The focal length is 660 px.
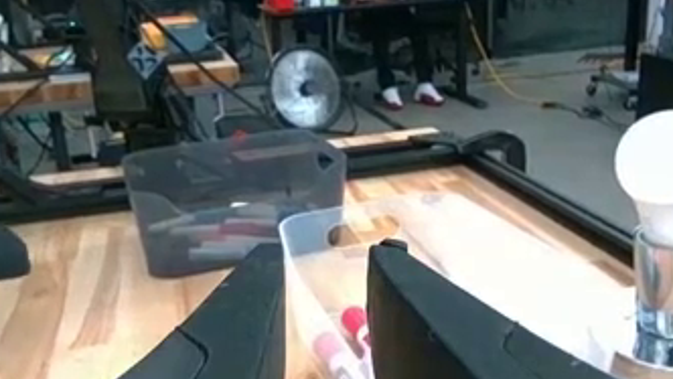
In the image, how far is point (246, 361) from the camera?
0.219 ft

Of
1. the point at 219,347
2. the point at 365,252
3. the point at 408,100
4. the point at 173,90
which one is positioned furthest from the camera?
the point at 408,100

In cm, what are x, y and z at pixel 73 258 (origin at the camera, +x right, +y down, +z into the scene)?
(-25.2, 6.6, 61.4)

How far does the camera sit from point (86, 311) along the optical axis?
1.687 feet

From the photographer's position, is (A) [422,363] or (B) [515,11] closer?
(A) [422,363]

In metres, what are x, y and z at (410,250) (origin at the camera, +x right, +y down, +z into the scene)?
(0.064, 0.053, 0.597)

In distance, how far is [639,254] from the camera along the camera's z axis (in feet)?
1.340

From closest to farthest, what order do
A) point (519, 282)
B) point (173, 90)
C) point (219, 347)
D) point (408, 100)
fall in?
point (219, 347)
point (519, 282)
point (173, 90)
point (408, 100)

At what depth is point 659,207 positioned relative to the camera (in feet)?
1.262

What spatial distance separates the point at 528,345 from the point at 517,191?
662mm

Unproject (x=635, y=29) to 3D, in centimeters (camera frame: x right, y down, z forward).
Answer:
(199.3, -107.9, 457.0)

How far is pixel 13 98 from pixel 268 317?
169.9 cm

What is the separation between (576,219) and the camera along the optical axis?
0.624 metres

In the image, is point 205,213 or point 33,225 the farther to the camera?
point 33,225

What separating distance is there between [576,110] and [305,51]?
1795 millimetres

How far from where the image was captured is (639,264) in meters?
0.410

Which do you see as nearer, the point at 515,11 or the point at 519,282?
the point at 519,282

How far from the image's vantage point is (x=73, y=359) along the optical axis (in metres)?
0.449

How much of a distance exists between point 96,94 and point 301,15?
2959 millimetres

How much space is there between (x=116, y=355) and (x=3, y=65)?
1.593 m

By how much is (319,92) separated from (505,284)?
2.991 m

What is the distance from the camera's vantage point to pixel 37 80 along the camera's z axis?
1.619 metres

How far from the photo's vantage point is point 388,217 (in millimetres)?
672
